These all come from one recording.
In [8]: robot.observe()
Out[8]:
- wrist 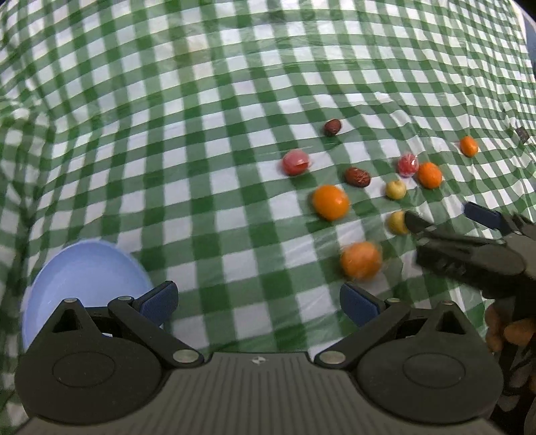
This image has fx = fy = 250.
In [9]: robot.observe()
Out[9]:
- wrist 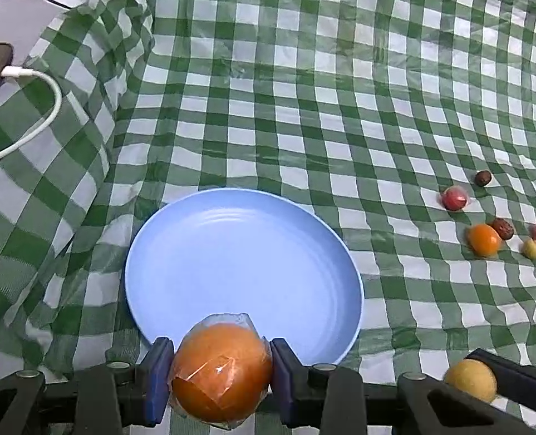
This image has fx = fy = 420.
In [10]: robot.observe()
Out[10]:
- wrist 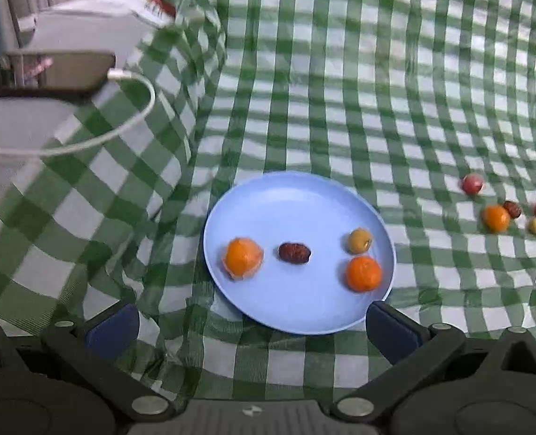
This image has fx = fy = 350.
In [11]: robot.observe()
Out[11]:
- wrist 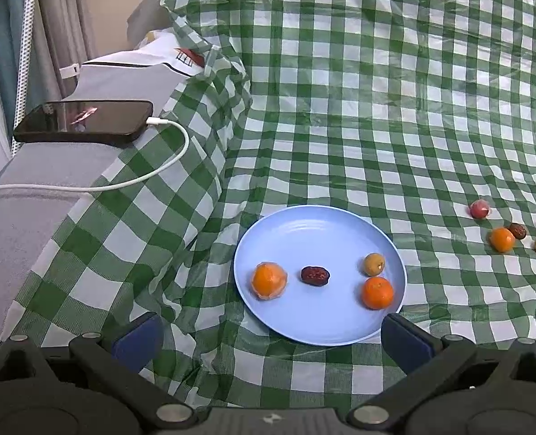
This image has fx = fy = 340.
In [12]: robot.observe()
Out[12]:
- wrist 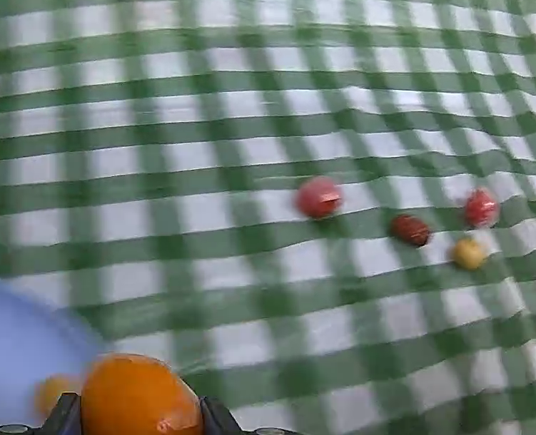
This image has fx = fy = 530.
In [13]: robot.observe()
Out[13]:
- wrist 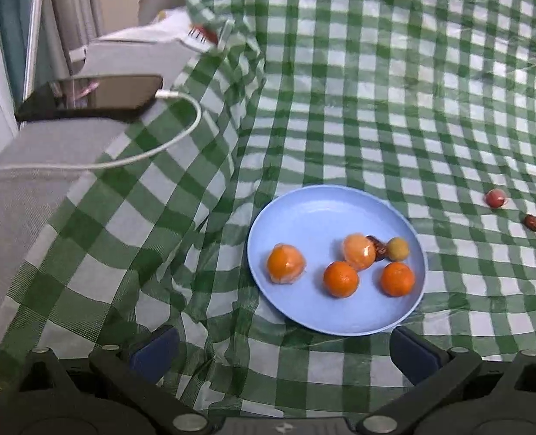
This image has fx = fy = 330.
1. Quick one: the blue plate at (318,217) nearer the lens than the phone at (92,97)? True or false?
False
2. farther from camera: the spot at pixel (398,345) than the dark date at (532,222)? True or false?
False
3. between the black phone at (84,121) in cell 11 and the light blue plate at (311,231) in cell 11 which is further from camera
the light blue plate
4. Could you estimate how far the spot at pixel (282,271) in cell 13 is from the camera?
12.3 inches.
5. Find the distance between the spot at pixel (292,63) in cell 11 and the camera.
Roughly 24.0 inches.
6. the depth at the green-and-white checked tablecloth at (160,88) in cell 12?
That's 18.6 inches.
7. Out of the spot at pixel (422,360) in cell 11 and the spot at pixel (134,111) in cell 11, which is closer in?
The spot at pixel (422,360) in cell 11, by the look of it.
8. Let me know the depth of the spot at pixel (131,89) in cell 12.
18.3 inches.
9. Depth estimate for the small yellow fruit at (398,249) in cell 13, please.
Approximately 13.6 inches.
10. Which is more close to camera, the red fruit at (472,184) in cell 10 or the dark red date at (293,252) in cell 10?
I'd say the dark red date.
